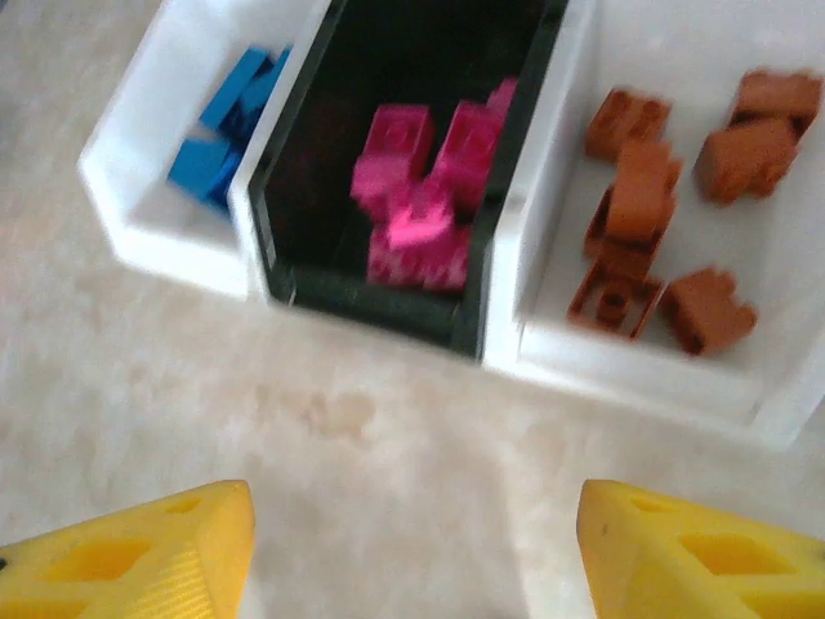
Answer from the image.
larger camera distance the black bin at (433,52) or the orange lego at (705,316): The black bin
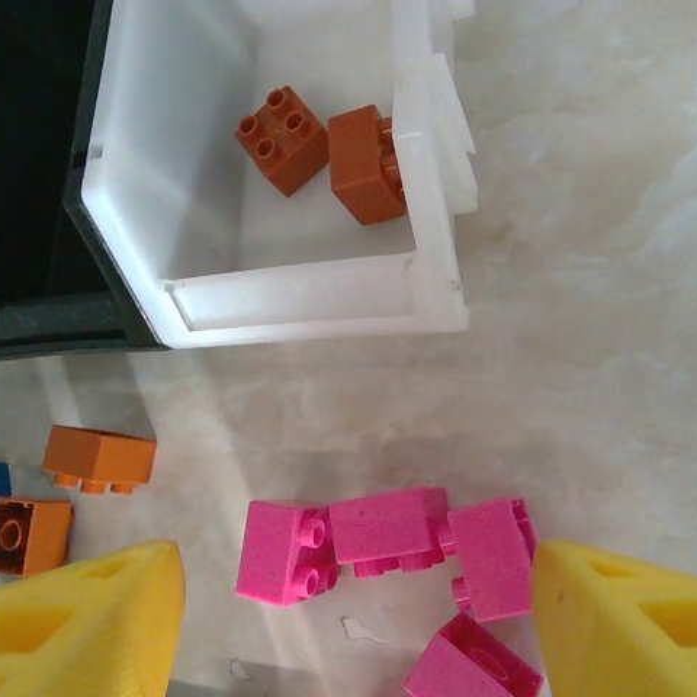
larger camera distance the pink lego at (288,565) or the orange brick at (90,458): The orange brick
